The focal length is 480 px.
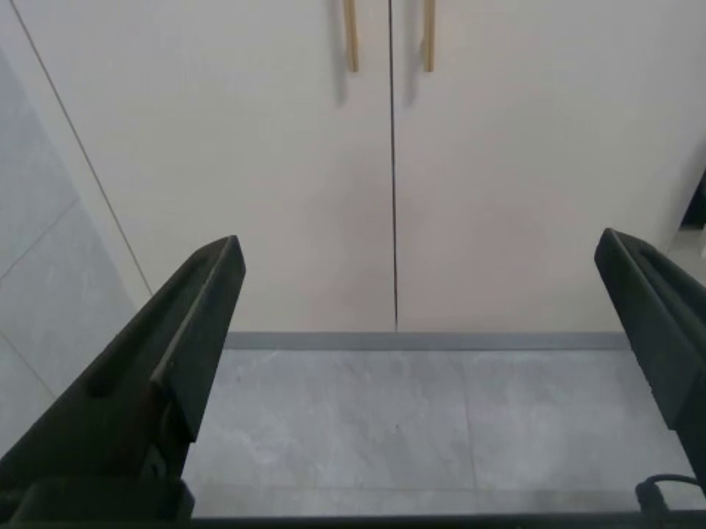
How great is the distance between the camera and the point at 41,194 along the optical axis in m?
0.639

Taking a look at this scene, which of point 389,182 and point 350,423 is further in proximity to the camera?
point 350,423

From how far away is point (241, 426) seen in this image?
2.908 ft

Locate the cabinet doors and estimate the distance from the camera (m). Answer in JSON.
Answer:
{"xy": [391, 147], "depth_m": 0.620}

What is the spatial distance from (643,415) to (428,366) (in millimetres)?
399

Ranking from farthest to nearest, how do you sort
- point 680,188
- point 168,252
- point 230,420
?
1. point 230,420
2. point 168,252
3. point 680,188

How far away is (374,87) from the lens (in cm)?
56.9

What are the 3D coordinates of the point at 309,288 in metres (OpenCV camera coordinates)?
(-0.070, 0.040, 0.804)

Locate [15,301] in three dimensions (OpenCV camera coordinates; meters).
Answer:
(-0.406, 0.045, 0.603)

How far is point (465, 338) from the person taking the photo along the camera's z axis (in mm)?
938

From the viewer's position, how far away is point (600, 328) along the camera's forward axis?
80.9 centimetres

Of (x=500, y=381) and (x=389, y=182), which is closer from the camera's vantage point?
(x=389, y=182)

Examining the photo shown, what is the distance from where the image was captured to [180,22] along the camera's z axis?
53.9cm

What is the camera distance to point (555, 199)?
2.126ft

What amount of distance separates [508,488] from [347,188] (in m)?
0.549

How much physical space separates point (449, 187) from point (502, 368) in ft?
1.441

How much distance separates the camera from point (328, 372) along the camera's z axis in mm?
951

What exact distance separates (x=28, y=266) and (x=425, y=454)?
652mm
